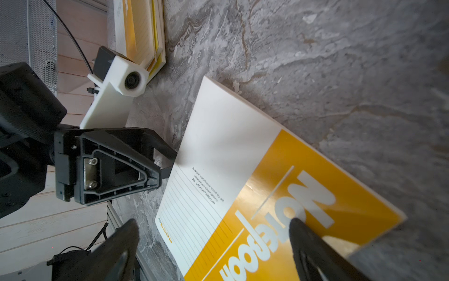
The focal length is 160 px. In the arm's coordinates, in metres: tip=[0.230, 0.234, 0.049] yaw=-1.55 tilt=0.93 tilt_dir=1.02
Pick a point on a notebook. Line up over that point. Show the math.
Notebook: pixel (250, 178)
Going straight down, the gripper lands at: (251, 210)
Offset right in the picture ≈ -0.001 m
Offset up in the picture ≈ 0.023 m
Picture right, in the arm's axes = (cos(yaw), sin(yaw)) = (cos(-1.55), sin(-1.55)) = (0.021, -1.000)
Picture up, in the arm's axes = (-sin(yaw), cos(yaw)) = (1.000, 0.021)
Move = offset right * picture right + offset up * picture up = -0.001 * (0.021, -1.000) + 0.023 * (1.000, 0.021) = (0.023, 0.001) m
New position = tip + move = (0.230, 0.234) + (0.023, 0.001) = (0.253, 0.235) m
Length of the move = sqrt(0.023^2 + 0.001^2) = 0.023 m
Lined up already (within 0.02 m)? 0.023 >= 0.02, so no
